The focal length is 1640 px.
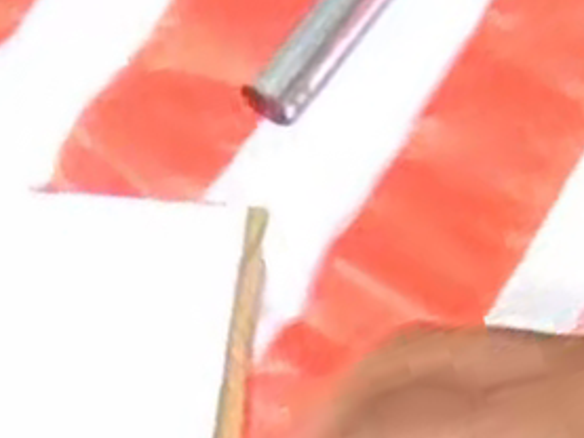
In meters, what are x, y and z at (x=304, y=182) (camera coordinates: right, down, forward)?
(0.003, -0.010, 0.431)

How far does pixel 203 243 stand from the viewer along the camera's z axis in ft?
1.398

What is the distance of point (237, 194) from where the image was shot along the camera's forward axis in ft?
1.424

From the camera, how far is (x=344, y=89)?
440 millimetres

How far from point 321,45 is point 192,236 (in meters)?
0.063

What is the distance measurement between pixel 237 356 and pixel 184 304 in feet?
0.064

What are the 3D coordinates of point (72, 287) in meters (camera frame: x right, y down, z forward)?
(-0.057, 0.018, 0.428)

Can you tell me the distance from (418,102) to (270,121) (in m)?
0.040

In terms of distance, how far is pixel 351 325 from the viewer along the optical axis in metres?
0.411

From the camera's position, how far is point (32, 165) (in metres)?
0.447

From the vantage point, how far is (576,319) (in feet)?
1.329

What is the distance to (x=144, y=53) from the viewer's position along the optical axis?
0.456 meters

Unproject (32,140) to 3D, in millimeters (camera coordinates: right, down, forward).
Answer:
(-71, -22, 450)

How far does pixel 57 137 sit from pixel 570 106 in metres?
0.139

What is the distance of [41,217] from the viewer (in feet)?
1.443

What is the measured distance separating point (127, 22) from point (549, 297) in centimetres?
14.3

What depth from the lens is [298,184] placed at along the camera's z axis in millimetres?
431
